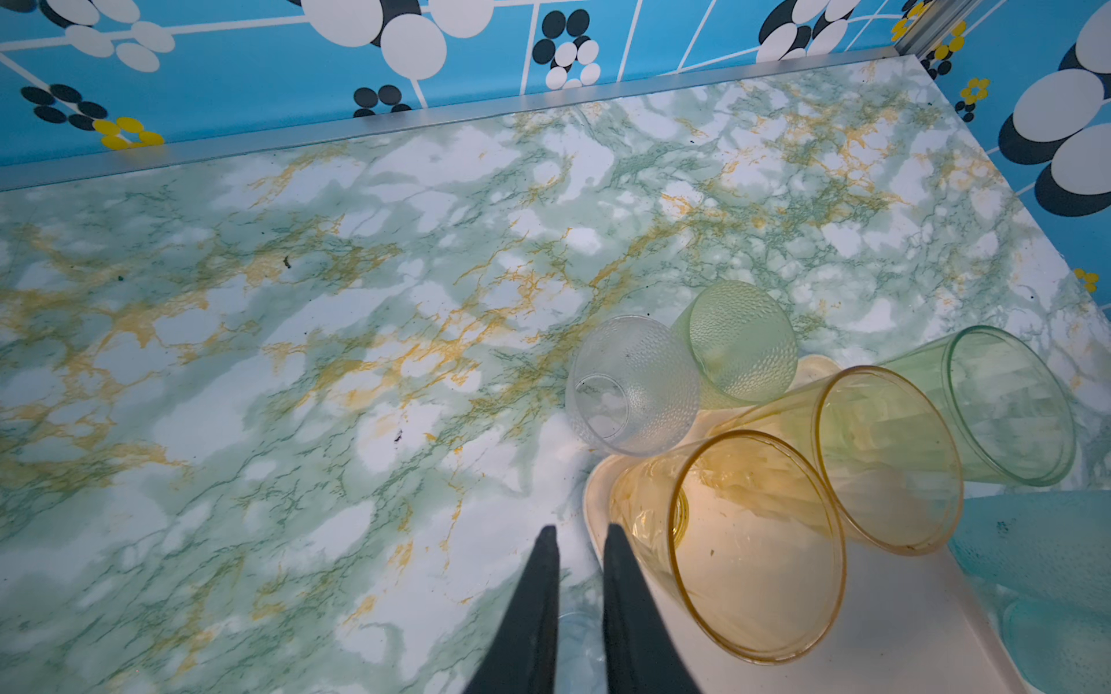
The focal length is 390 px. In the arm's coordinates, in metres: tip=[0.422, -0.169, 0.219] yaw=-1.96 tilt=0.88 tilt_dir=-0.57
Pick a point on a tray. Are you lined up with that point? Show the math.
Tray: pixel (912, 637)
Where the gripper would land if it went straight down: (516, 514)
Offset right in the picture ≈ 0.315 m
Offset up in the picture ≈ -0.088 m
Picture right, in the arm's axes = (cos(yaw), sin(yaw)) = (cos(-1.96), sin(-1.96)) = (-0.379, -0.925)
Picture up, in the arm's axes = (-sin(yaw), cos(yaw)) = (0.925, -0.379)
Move = offset right · picture right + offset up · picture up = 0.315 · (-0.379, -0.925) + (-0.088) · (0.925, -0.379) = (-0.201, -0.258) m
Target = tip + move = (0.422, -0.169) + (-0.201, -0.258) = (0.221, -0.427) m
Length of the move = √((-0.201)² + (-0.258)²) = 0.327 m
Lined up (within 0.02 m)? 0.327 ≥ 0.02, so no
